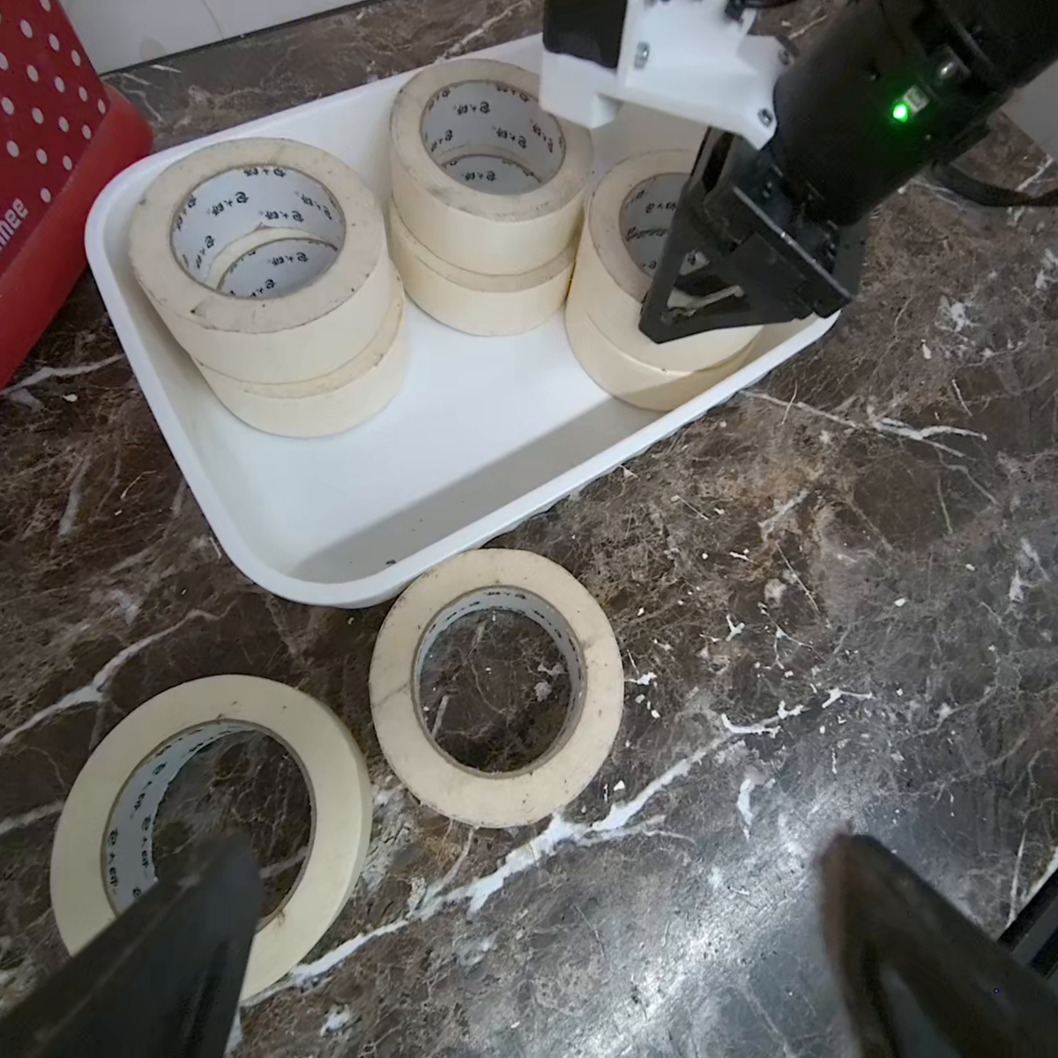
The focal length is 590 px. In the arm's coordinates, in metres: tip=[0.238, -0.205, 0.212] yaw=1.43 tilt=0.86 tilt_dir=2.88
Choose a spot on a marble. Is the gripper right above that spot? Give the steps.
Marble: at (929, 578)
Spot straight below the gripper: (486, 815)
Error right in the picture ≈ 0.265 m
Error up in the picture ≈ 0.117 m
Picture right, in the arm's axes = (cos(yaw), sin(yaw)) = (cos(1.43), sin(1.43)) = (0.140, 0.990)
Picture up, in the arm's axes = (-sin(yaw), cos(yaw)) = (-0.990, 0.140)
Move = error right * picture right + error up * picture up = 0.265 * (0.140, 0.990) + 0.117 * (-0.990, 0.140) = (-0.079, 0.279) m
Target = tip + move = (0.238, -0.205) + (-0.079, 0.279) = (0.159, 0.074) m
Distance to move = sqrt((-0.079)^2 + 0.279^2) = 0.290 m
Lined up (within 0.02 m)? 0.290 >= 0.02, so no
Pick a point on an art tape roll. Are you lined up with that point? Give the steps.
Art tape roll: at (488, 578)
Spot straight below the gripper: (486, 815)
Error right in the picture ≈ -0.001 m
Error up in the picture ≈ 0.097 m
Picture right, in the arm's axes = (cos(yaw), sin(yaw)) = (cos(1.43), sin(1.43)) = (0.140, 0.990)
Picture up, in the arm's axes = (-sin(yaw), cos(yaw)) = (-0.990, 0.140)
Move = error right * picture right + error up * picture up = -0.001 * (0.140, 0.990) + 0.097 * (-0.990, 0.140) = (-0.096, 0.013) m
Target = tip + move = (0.238, -0.205) + (-0.096, 0.013) = (0.142, -0.192) m
Distance to move = sqrt((-0.096)^2 + 0.013^2) = 0.097 m
Lined up (within 0.02 m)? 0.097 >= 0.02, so no
